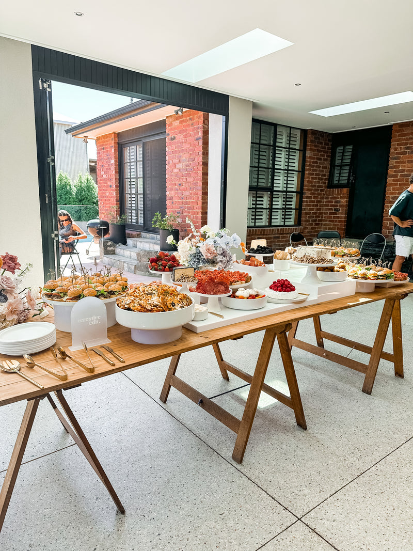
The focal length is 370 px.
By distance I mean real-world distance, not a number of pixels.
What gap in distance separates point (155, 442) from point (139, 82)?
12.9 feet

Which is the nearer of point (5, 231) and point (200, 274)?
point (200, 274)

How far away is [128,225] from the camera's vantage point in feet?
29.0

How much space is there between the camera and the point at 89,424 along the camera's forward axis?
7.02 ft

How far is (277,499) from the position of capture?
163 cm

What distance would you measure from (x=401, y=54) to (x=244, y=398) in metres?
3.65

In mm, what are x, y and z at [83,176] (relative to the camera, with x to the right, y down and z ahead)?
(-4520, -3620, 13656)

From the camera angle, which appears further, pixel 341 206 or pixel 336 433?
pixel 341 206

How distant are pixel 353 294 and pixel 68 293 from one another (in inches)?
72.3

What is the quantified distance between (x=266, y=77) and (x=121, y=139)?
5124mm

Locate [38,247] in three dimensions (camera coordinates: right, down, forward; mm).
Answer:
(-1757, -291, 3889)

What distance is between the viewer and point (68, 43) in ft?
11.7

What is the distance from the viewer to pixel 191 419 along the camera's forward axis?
223 cm

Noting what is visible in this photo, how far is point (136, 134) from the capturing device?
320 inches

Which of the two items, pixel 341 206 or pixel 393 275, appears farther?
pixel 341 206

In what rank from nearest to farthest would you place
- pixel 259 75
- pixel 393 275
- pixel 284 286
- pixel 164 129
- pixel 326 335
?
pixel 284 286, pixel 393 275, pixel 326 335, pixel 259 75, pixel 164 129

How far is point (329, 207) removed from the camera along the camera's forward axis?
26.1 feet

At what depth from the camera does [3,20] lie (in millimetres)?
3111

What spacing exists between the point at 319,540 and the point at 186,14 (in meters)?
3.52

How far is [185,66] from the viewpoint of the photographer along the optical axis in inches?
178

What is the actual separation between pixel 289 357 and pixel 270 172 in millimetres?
5594

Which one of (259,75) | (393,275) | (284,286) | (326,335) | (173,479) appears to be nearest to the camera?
(173,479)

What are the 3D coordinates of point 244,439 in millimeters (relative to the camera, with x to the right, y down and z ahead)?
(193, 820, 1863)
